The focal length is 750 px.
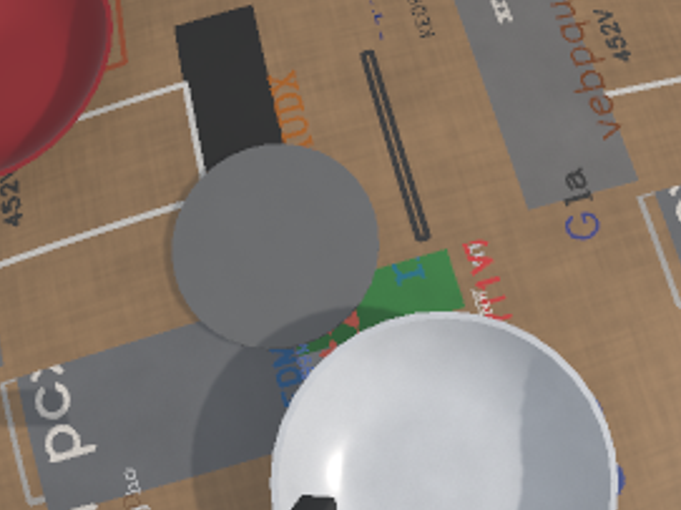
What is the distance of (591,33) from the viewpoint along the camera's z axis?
0.363 metres

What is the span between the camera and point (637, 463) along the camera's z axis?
12.11 inches

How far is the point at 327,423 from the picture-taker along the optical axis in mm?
307

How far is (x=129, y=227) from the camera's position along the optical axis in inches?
13.73

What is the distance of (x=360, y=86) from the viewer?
360 mm

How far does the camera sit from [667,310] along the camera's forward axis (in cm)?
32.4

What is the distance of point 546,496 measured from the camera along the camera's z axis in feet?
0.984

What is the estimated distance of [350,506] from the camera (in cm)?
30.6

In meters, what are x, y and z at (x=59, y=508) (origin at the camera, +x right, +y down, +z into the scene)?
(-0.133, 0.111, 0.318)

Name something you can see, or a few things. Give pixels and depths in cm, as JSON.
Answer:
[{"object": "bowl", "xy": [451, 481], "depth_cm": 30.7}, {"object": "coaster", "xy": [275, 247], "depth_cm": 33.8}]

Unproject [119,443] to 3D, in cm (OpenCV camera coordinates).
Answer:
(-10.2, 8.2, 32.4)
